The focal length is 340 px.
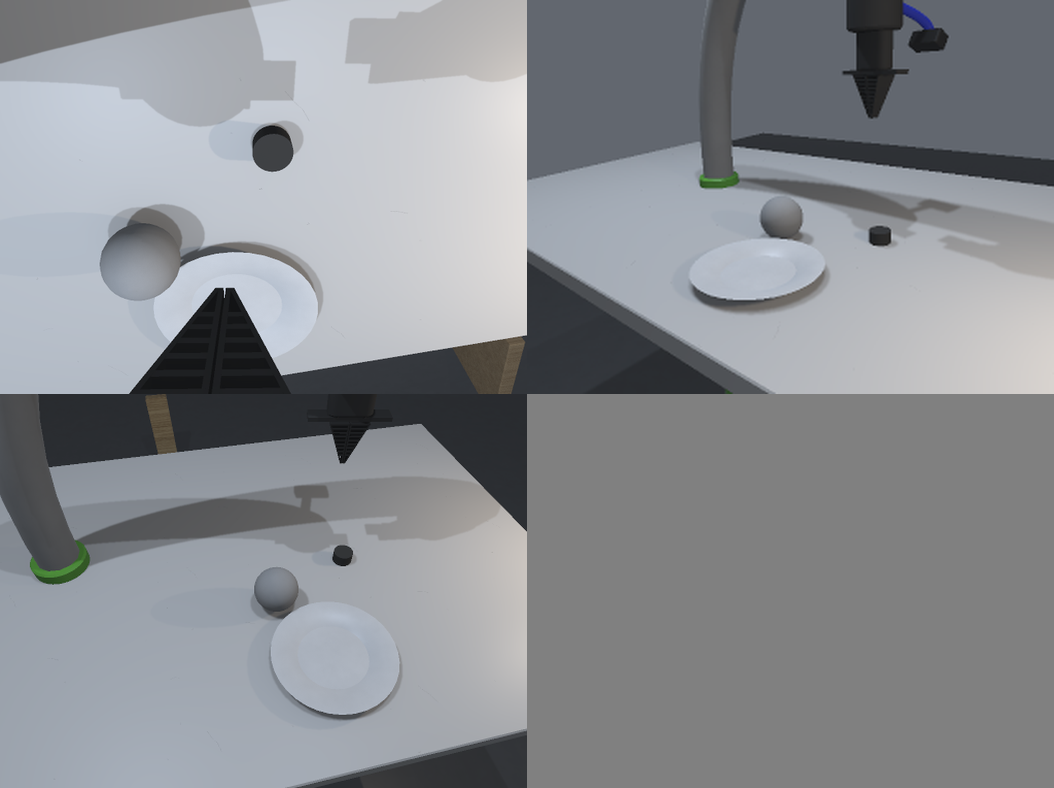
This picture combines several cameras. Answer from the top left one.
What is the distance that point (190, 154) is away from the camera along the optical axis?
0.288 m

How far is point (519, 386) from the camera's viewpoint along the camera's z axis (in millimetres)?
2119

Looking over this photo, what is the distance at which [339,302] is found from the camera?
387 millimetres

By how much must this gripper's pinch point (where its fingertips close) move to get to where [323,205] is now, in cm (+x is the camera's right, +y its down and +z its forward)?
(6.9, -3.0, 19.4)

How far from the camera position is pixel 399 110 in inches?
10.81

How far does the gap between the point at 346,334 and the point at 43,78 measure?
40.0 centimetres

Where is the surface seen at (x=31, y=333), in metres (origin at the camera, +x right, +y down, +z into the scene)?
(-0.267, 0.158, 0.397)

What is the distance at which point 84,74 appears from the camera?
0.253 m

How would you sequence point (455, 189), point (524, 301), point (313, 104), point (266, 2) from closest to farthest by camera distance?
point (266, 2)
point (313, 104)
point (455, 189)
point (524, 301)

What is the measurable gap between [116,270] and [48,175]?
0.343 feet

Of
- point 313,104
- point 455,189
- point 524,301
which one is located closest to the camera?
point 313,104

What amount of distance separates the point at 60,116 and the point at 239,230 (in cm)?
17.6

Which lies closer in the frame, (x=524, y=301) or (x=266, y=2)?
(x=266, y=2)

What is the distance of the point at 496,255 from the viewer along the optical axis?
1.173ft

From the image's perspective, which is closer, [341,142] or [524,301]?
[341,142]

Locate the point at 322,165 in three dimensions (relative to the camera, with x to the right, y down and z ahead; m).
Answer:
(0.051, -0.027, 0.298)

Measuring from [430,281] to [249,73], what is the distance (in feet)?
0.954

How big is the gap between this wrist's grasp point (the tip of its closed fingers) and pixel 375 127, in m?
0.211

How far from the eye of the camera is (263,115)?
0.895ft

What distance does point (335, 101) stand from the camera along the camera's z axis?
269 mm

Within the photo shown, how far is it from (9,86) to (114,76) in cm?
7.9

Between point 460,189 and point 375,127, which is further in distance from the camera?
point 460,189

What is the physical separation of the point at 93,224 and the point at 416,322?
372 millimetres

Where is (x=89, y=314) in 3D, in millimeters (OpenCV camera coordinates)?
(-194, 131, 384)

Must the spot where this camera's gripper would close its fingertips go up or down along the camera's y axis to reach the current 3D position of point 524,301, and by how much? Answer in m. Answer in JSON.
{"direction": "down", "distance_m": 0.083}

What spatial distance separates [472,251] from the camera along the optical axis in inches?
13.94
